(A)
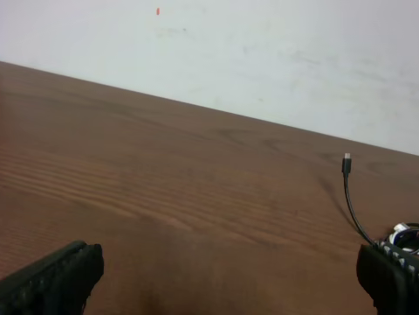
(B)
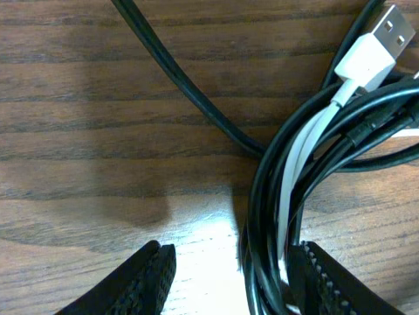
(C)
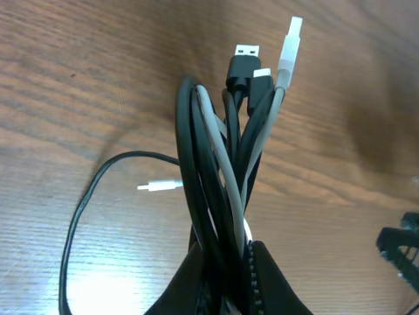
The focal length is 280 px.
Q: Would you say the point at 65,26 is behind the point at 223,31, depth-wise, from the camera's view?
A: nope
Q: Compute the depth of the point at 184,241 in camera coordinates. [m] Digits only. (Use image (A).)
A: 0.306
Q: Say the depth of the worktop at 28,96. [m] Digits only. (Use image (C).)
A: 0.228
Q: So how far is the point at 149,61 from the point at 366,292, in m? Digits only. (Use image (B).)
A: 0.091
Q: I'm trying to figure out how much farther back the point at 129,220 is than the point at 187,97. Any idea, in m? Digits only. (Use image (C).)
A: 0.162
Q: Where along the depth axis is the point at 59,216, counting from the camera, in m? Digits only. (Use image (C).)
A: 0.237
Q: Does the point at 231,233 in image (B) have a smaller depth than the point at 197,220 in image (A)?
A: yep
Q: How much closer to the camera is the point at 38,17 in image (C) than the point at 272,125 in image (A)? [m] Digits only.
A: 0.367
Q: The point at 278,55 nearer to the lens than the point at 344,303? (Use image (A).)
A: nope
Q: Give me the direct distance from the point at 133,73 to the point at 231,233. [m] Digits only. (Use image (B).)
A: 0.069
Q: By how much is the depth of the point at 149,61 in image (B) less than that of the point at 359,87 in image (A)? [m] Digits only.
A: 0.449
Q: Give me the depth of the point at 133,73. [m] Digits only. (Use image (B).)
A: 0.098
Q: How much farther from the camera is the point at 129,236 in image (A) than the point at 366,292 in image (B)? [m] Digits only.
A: 0.242
